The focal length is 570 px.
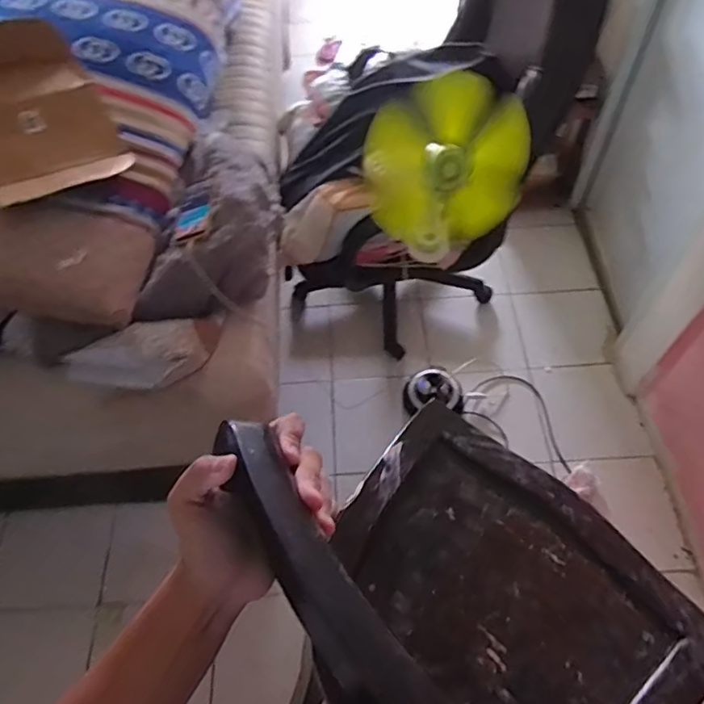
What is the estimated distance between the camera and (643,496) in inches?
63.19

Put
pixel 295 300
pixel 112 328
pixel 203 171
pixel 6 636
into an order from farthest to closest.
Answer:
pixel 295 300, pixel 6 636, pixel 203 171, pixel 112 328

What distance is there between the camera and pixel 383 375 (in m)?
1.819

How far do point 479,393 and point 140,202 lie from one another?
111.5 centimetres

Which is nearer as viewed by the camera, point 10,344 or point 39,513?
point 10,344

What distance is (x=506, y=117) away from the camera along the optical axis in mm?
1045

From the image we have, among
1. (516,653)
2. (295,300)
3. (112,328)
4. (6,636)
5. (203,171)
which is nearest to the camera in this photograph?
(516,653)

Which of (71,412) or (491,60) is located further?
(491,60)

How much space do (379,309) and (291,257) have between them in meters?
0.590

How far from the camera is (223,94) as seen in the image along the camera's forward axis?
162.5 centimetres

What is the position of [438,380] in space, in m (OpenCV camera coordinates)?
(0.264, 0.087, 1.731)

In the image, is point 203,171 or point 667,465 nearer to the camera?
point 203,171

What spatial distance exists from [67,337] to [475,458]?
0.769 metres

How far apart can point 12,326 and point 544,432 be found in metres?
1.399

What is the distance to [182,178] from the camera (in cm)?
120.0

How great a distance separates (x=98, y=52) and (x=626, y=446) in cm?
171.0

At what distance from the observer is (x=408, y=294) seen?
84.29 inches

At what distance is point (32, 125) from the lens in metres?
1.115

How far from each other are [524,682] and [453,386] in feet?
3.821

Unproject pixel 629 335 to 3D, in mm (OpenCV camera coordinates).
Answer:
(849, -51, 1741)

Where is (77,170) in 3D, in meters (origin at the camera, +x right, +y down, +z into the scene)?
(-0.495, -0.328, 1.027)

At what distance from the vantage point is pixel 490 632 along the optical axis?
0.623 m

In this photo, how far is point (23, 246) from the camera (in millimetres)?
971
